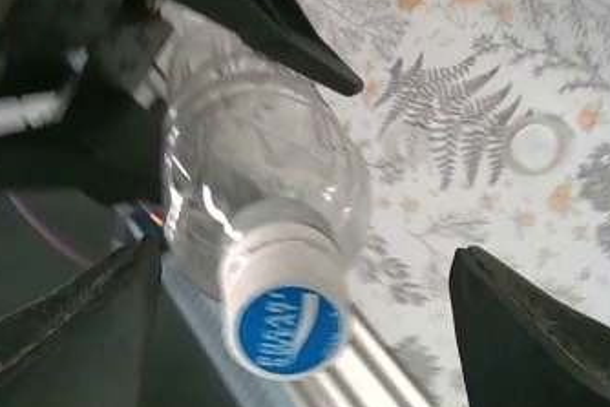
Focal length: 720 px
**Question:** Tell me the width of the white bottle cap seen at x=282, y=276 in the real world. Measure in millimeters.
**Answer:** Something like 28mm.

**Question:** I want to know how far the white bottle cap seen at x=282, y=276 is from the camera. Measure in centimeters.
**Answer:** Roughly 15.9cm.

